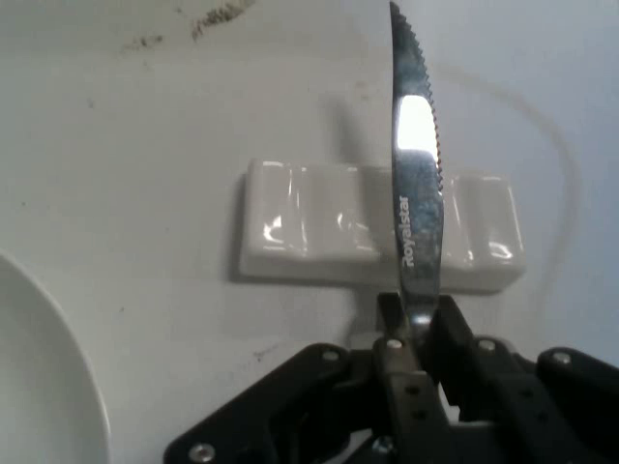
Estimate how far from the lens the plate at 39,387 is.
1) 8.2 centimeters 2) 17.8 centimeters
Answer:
2
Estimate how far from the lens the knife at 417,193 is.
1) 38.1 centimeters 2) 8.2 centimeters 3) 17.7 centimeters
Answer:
3
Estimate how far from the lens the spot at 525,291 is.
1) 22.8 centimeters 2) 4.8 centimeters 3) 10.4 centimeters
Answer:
1
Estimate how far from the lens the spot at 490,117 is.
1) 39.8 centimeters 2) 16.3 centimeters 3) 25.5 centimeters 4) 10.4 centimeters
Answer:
3
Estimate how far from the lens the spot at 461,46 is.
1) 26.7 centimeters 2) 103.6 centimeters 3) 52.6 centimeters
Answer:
1
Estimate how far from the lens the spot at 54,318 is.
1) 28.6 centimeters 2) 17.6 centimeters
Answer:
2
